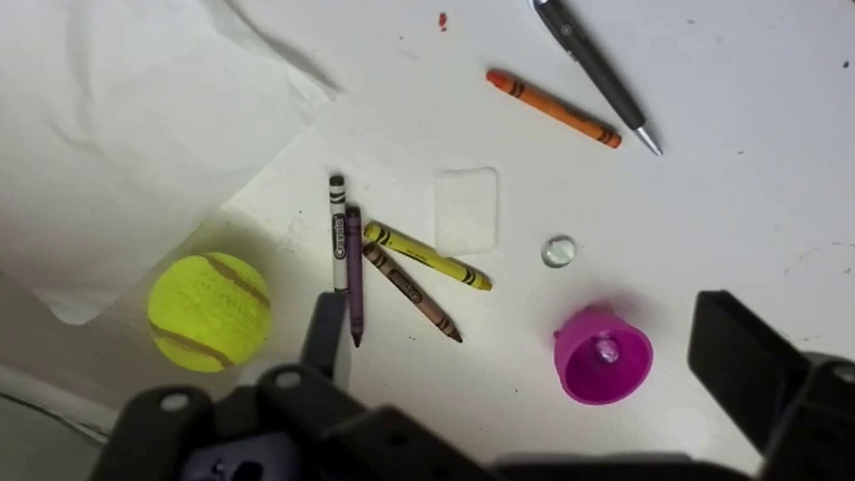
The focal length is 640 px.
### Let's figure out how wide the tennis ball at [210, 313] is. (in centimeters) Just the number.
5.9

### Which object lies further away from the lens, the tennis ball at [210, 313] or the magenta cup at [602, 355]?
magenta cup

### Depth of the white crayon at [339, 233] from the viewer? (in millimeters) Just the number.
358

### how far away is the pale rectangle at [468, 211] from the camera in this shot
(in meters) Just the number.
0.369

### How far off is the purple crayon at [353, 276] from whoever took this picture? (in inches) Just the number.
14.6

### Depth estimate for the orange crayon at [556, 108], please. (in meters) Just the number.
0.345

